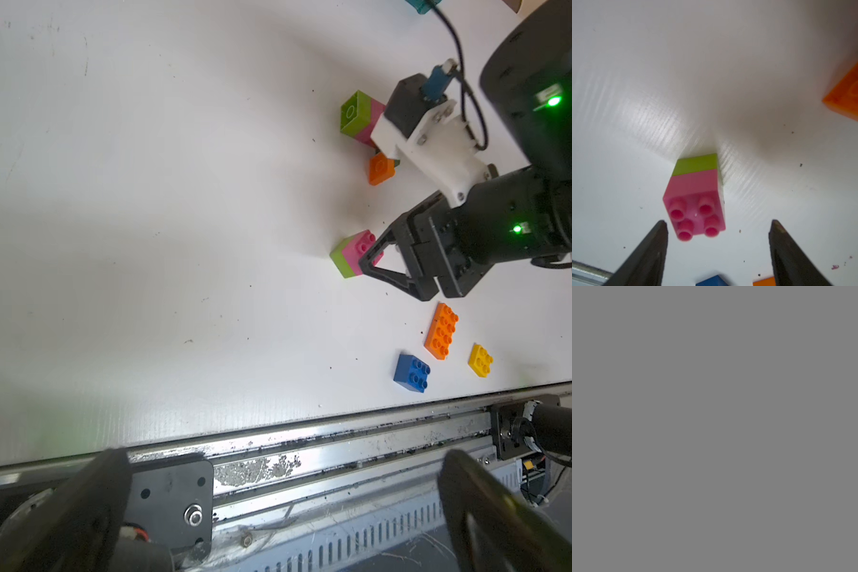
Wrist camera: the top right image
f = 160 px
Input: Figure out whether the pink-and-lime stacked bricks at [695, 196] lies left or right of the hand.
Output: In this image, the pink-and-lime stacked bricks at [695, 196] sits on the gripper's left.
